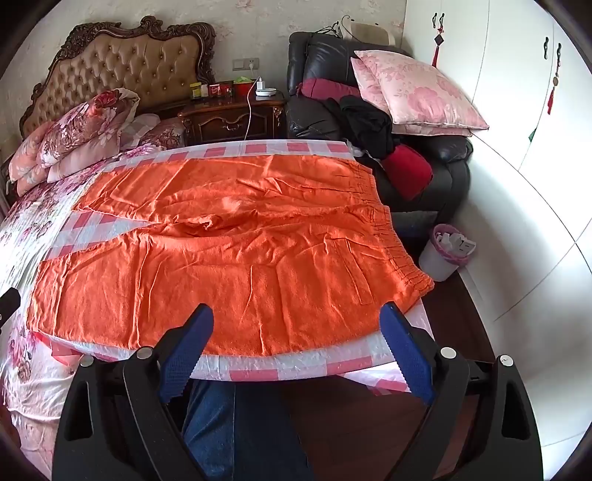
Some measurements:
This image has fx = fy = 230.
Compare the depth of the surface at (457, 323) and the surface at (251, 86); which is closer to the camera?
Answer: surface at (457, 323)
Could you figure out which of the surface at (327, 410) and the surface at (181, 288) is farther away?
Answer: surface at (327, 410)
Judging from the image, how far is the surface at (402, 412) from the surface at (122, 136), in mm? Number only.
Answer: 1919
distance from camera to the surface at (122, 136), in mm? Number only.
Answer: 899
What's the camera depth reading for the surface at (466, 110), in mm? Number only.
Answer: 675
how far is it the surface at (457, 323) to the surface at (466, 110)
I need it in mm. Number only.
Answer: 1018
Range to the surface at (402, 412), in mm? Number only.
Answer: 659
